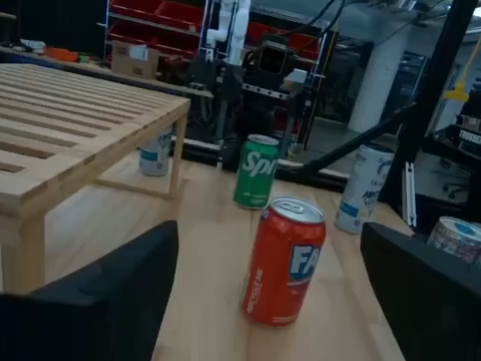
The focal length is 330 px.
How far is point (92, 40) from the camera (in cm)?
394.6
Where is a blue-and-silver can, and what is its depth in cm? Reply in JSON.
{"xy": [374, 155], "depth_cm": 53.3}
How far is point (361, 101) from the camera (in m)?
4.780
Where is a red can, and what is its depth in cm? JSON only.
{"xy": [292, 230], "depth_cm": 28.7}
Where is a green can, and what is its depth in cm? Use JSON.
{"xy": [259, 161], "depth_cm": 54.4}
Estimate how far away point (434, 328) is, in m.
0.074
